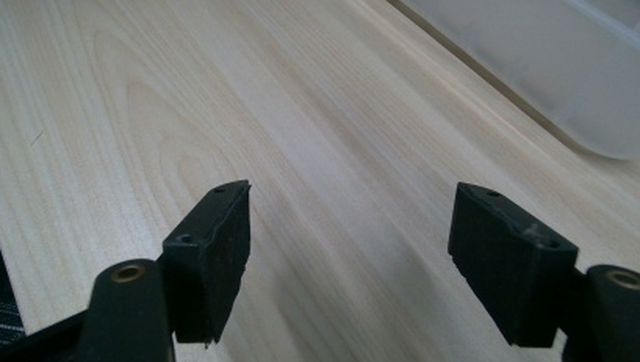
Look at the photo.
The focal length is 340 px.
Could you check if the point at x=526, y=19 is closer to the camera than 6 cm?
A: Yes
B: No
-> B
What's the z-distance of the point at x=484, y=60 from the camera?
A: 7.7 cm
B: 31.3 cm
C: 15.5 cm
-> C
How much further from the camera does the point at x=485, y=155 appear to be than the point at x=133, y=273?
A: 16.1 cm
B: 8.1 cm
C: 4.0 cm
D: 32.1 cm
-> B
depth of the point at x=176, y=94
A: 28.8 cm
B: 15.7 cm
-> B
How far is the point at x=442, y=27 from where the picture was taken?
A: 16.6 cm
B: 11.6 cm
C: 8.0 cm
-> A
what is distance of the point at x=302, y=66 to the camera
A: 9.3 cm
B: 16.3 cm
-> B
